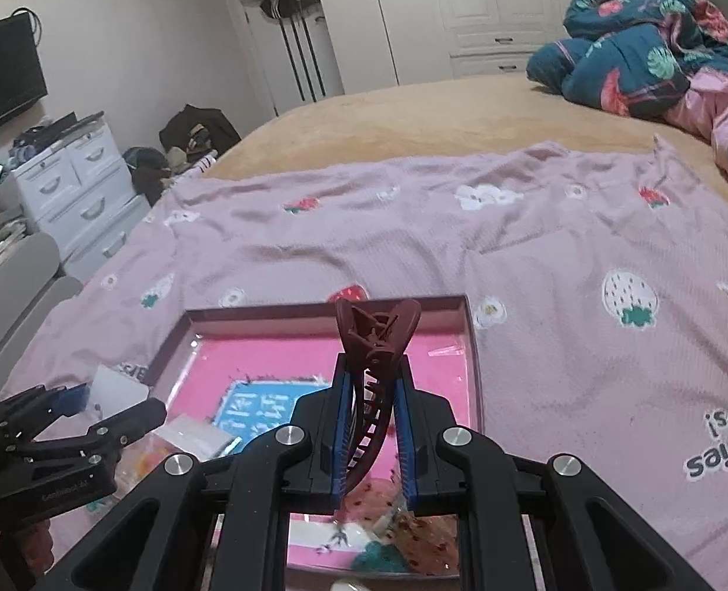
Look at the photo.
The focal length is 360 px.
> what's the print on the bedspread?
It has strawberries, small flowers and some lettering on a pale pinkish-purple background.
> The box at pixel (317, 309) — depth, in inches? Round it. Use a full sentence.
The box at pixel (317, 309) appears at a camera distance of 13 in.
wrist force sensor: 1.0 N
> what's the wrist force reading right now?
1.0 N
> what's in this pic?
A black gripper is holding a dark brown hair claw clip over an open box with a pink interior, on a bed in a bedroom with white furniture behind.
> Tell me the distance between the camera and the point at (384, 6). Report lengths in inches. Round it. Use a full sentence.
Relative to the camera, the point at (384, 6) sits at a depth of 73 in.
